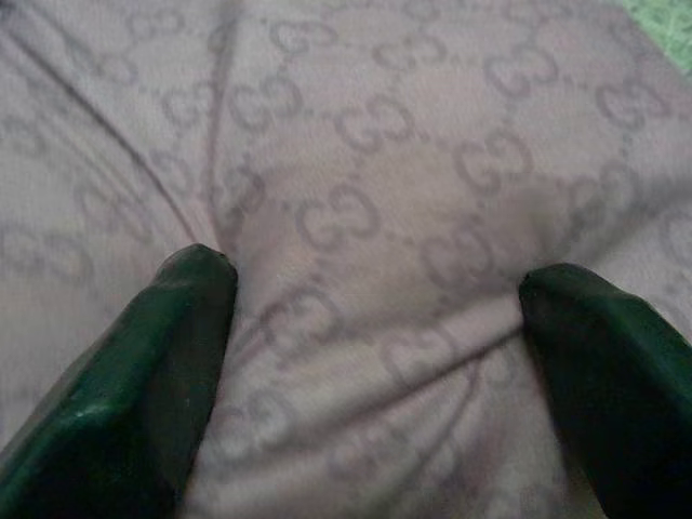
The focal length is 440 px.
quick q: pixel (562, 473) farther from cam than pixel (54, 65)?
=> no
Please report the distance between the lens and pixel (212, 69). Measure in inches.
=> 4.4 inches
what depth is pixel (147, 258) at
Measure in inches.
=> 3.6 inches
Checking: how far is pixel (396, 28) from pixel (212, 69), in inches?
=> 1.9 inches
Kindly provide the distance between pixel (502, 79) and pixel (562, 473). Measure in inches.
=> 3.3 inches
